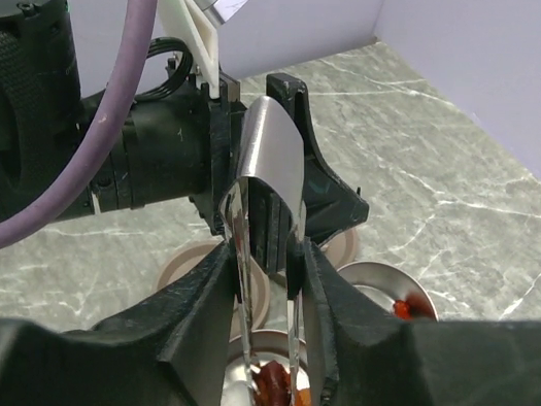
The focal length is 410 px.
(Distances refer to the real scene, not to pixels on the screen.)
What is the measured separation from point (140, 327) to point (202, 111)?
144 mm

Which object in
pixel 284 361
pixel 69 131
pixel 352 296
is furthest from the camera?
pixel 284 361

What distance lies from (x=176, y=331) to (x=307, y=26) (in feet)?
2.171

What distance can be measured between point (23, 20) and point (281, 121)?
8.7 centimetres

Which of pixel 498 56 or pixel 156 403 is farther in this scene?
pixel 498 56

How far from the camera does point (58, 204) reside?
11.4 centimetres

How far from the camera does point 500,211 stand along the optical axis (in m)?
0.504

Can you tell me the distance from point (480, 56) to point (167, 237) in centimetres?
50.1

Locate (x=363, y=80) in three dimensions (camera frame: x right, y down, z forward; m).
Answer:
(0.149, -0.196, 0.642)

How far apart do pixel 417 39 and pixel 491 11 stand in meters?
0.133

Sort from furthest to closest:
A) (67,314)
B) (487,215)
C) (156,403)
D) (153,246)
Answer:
(487,215), (153,246), (67,314), (156,403)

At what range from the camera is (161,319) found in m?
0.078

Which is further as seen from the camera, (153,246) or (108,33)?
(108,33)

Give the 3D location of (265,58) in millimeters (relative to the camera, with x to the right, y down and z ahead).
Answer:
(-8, -235, 654)

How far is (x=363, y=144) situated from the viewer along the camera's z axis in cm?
55.6

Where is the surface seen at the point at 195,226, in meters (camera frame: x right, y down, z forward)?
(-0.084, 0.026, 0.460)

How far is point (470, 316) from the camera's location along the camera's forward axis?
41.7 centimetres

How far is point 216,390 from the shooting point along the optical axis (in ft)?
0.335

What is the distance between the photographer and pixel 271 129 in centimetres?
13.7

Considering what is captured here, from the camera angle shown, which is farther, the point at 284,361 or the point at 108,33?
the point at 108,33

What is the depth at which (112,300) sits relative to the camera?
40.3 centimetres

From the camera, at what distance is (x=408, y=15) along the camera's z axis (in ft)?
2.163

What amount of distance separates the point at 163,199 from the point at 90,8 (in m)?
0.375
